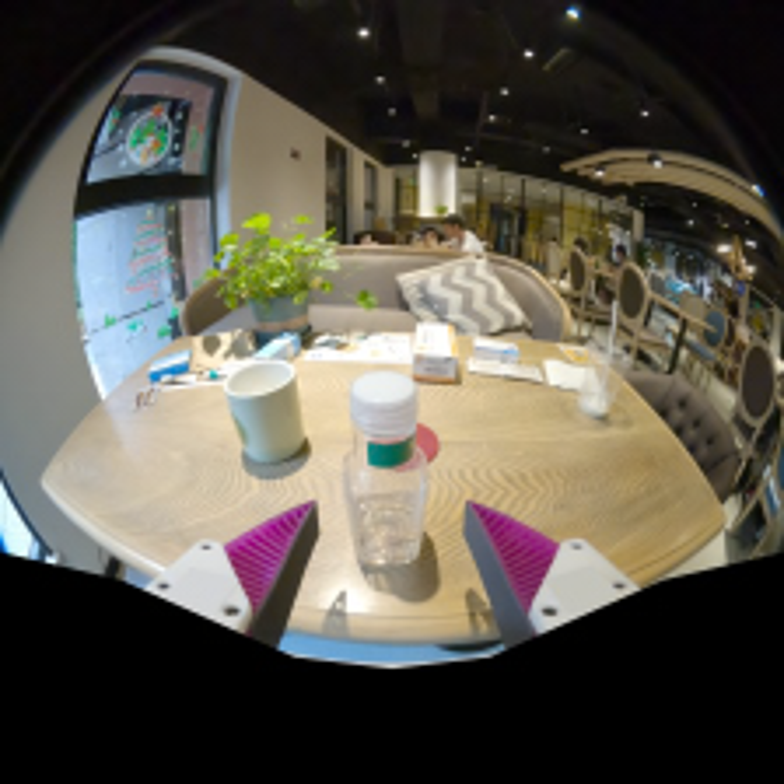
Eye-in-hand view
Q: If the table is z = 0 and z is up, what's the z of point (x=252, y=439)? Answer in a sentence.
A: Its height is 39 mm.
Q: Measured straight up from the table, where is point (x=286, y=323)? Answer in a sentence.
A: It's 53 mm up.
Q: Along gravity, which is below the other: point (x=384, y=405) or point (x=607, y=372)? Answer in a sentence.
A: It's point (x=607, y=372).
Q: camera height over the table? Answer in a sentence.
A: The camera is at 252 mm.
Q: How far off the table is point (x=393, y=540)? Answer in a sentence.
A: Its height is 48 mm.
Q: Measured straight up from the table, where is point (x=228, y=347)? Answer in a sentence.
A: Its height is 21 mm.
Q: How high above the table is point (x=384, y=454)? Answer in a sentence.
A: Its height is 126 mm.
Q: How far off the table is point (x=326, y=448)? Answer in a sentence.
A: It's 0 mm up.
